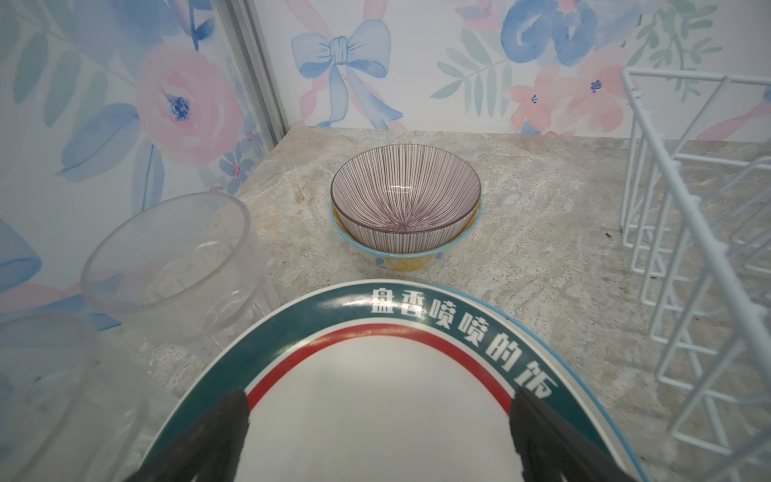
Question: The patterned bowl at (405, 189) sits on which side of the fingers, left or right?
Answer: right

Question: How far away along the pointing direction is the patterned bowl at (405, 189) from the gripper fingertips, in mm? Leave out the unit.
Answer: 200

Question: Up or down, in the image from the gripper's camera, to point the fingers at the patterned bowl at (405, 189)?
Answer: up

